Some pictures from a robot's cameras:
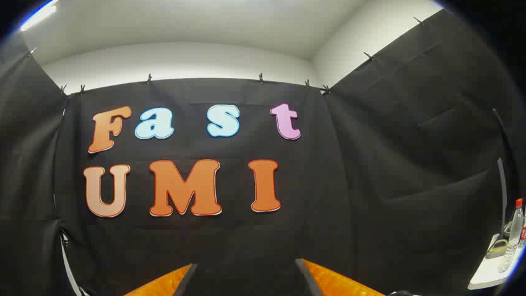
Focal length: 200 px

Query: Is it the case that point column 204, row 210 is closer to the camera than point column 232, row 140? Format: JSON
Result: {"value": true}
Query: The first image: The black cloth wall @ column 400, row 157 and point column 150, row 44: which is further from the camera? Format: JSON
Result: {"value": "point column 150, row 44"}
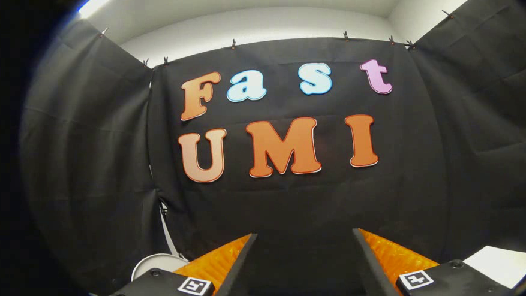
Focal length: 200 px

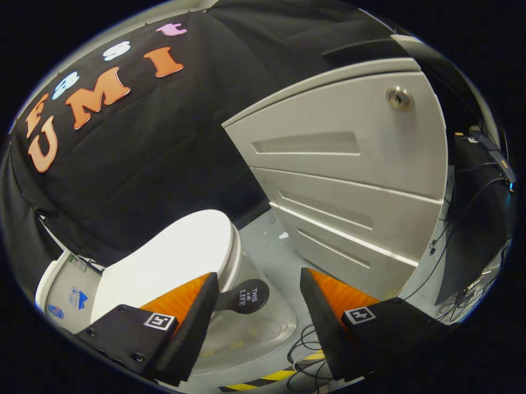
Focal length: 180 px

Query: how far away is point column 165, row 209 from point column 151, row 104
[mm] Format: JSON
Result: {"value_mm": 717}
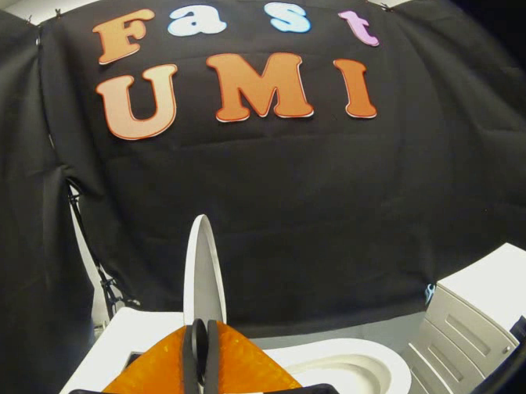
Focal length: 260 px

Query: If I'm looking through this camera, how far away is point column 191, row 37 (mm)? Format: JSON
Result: {"value_mm": 878}
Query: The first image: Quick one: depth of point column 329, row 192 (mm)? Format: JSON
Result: {"value_mm": 1183}
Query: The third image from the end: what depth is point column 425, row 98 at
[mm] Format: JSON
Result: {"value_mm": 925}
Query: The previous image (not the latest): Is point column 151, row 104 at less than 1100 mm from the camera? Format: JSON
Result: {"value": true}
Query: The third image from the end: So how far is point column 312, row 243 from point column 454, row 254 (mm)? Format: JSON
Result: {"value_mm": 1002}
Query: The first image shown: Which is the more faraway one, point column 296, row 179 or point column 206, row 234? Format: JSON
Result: {"value": "point column 296, row 179"}
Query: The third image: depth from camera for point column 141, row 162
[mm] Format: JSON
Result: {"value_mm": 795}
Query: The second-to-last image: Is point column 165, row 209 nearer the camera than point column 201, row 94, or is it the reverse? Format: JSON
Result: {"value": "point column 201, row 94"}
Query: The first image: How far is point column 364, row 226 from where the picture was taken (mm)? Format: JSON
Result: {"value_mm": 1045}
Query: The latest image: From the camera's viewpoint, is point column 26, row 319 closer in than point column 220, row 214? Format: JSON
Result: {"value": true}
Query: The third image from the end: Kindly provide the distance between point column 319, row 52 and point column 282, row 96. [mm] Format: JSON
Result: {"value_mm": 492}
